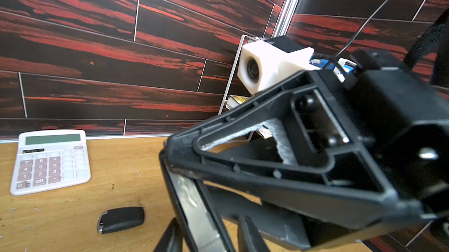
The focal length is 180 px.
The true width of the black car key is 3.8 centimeters.
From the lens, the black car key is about 32.1 centimeters away.
